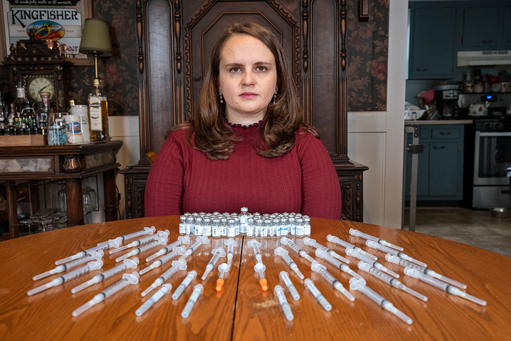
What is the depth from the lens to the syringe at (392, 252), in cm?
83.5
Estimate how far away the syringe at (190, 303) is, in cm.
60.4
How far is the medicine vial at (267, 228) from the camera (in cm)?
94.1
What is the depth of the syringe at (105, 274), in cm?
71.4
